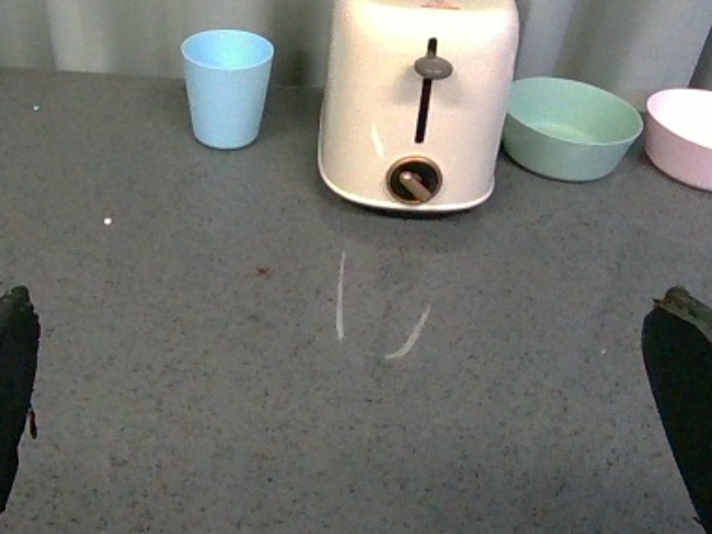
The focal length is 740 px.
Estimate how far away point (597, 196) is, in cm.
61.0
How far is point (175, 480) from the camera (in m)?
0.368
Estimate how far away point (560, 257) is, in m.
0.537
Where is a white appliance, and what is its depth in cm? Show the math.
Position in the image: (419, 64)
Opposite edges: (330, 63), (509, 81)
Apparent size = sqrt((509 - 330)**2 + (81 - 63)**2) = 180 px
True size ~ 12.3 cm
Distance = focal length * true size / apparent size = 740 * 12.3 / 180 = 50.6 cm
